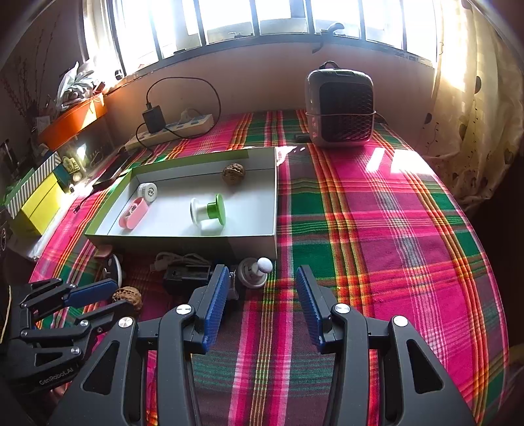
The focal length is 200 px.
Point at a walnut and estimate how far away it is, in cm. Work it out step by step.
Pixel: (233, 174)
Opposite edges: (223, 179), (244, 169)
Apparent size = sqrt((244 - 223)^2 + (179 - 169)^2) = 23 px
Physical size ≈ 3.0 cm
Depth = focal length * physical size / apparent size = 200 * 3.0 / 23 = 26.1 cm
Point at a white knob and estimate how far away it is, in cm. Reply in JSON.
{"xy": [255, 270], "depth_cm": 15.2}
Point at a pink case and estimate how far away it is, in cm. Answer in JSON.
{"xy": [133, 213], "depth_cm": 22.6}
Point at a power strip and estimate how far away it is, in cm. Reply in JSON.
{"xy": [175, 127], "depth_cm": 43.2}
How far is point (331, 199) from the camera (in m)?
0.224
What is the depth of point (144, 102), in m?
0.460
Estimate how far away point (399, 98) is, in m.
0.399
